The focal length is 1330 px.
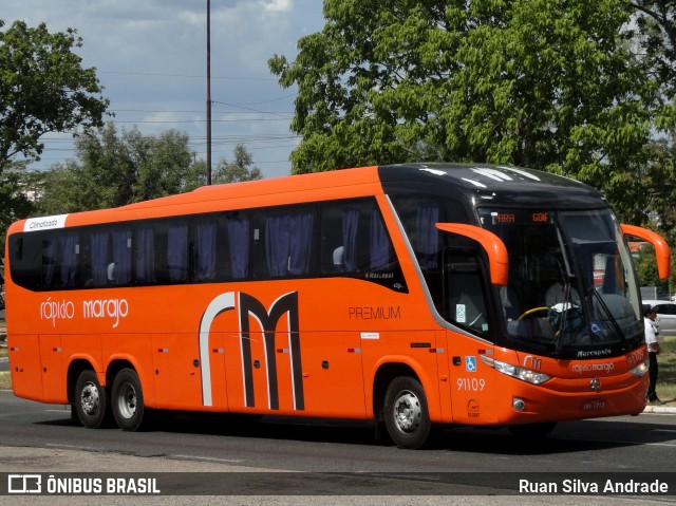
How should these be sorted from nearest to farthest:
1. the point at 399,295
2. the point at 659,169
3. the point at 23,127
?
1. the point at 399,295
2. the point at 659,169
3. the point at 23,127

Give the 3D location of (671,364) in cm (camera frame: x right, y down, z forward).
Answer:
(911, 306, 3628)

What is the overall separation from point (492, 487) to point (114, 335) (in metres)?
10.9

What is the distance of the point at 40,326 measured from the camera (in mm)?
23719

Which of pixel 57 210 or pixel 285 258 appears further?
pixel 57 210

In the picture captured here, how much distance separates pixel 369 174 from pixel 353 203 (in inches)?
17.3

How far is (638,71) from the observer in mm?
27516

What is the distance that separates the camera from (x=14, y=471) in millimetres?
14422

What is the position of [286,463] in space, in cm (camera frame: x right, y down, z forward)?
(-59, 243, 1535)

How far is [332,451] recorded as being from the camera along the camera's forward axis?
55.3ft

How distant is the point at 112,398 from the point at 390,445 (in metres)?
6.36

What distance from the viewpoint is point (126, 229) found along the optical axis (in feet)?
71.6

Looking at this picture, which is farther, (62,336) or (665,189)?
(665,189)

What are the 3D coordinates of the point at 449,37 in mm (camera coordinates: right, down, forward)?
(2430, -4699, 28938)

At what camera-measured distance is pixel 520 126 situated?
27578 mm

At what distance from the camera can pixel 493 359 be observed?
15.4 m

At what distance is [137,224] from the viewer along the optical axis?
2161 centimetres

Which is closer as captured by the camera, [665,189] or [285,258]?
[285,258]

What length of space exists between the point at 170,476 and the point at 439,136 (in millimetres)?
16427

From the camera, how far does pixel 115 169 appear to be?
234ft

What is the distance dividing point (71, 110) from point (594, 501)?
45317mm

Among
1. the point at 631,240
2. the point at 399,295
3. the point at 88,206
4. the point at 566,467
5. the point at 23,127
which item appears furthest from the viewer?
the point at 88,206

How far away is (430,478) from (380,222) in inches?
180
